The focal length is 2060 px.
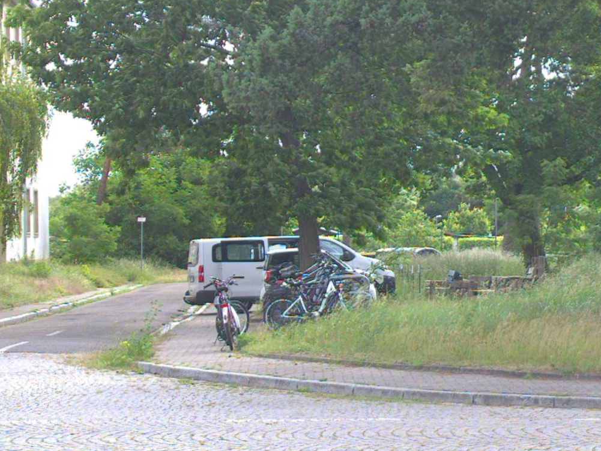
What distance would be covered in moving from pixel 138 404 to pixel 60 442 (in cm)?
453

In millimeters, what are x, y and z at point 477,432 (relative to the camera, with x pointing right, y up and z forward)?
(1396, -1621, 16199)

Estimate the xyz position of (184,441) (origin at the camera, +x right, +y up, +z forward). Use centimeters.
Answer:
(-88, -162, 1559)

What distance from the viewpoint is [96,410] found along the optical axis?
19.2 metres

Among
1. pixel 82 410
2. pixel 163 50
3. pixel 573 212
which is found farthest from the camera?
pixel 573 212

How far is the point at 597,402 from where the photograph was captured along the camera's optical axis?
65.8ft

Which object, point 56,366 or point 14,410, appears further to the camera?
point 56,366

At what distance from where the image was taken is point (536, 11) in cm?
2522

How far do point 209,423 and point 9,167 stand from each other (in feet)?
115

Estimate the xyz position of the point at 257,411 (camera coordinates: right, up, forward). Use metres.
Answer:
(-0.40, -1.71, 19.10)

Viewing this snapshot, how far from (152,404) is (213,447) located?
5184mm

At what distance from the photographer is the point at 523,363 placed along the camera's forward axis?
2313 cm

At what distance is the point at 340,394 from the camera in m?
21.3

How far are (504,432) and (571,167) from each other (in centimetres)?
4507

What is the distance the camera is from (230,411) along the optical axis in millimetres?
19166

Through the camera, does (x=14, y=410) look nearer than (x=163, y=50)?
Yes

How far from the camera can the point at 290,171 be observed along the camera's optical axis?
4113 cm

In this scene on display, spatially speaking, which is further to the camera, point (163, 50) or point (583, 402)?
point (163, 50)

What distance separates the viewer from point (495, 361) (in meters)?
23.4

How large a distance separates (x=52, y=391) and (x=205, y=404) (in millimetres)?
2708

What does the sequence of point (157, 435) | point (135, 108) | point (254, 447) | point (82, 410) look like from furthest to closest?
1. point (135, 108)
2. point (82, 410)
3. point (157, 435)
4. point (254, 447)

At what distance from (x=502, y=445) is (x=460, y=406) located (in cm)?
479

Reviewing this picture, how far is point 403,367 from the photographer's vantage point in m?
24.2
